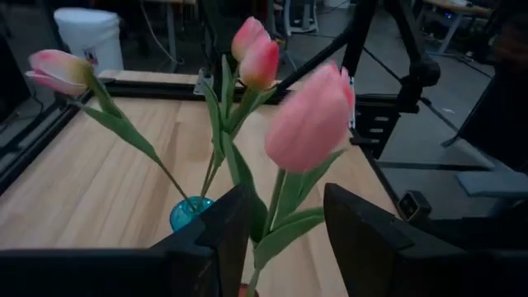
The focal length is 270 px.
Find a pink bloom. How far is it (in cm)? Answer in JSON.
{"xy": [252, 32], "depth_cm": 25.2}
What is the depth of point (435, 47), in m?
4.899
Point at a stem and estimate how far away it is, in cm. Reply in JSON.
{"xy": [266, 227], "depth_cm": 17.5}
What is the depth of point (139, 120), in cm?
68.5
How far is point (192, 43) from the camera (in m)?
3.457
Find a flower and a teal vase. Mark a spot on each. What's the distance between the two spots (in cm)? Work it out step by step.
Flower: pixel (307, 133), depth ≈ 11.0 cm
Teal vase: pixel (182, 214), depth ≈ 37.1 cm
Gap across the image ≈ 16.3 cm
Depth gap = 37.1 − 11.0 = 26.1 cm
Total distance = √(gap across the image² + depth gap²) = √(16.3² + 26.1²) = 30.8 cm
